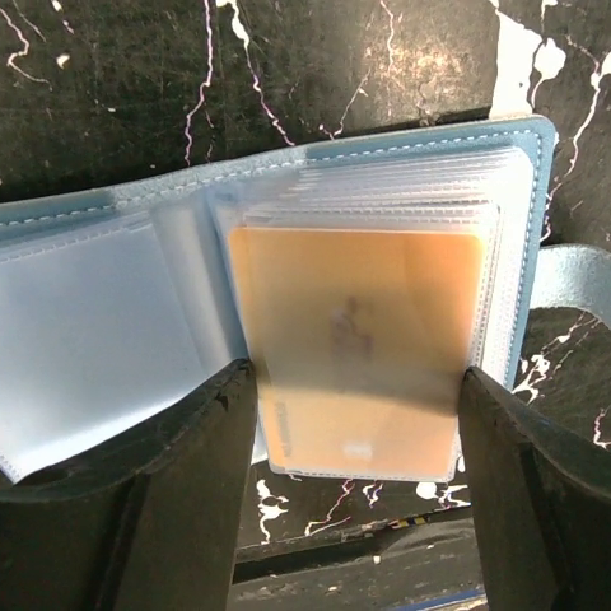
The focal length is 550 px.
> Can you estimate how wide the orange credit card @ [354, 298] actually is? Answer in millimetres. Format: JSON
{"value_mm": 54}
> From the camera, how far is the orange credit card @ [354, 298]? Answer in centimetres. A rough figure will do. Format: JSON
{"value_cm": 12}
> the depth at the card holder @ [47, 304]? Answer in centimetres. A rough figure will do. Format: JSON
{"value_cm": 13}
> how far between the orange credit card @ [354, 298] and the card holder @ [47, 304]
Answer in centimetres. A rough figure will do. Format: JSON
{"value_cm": 7}
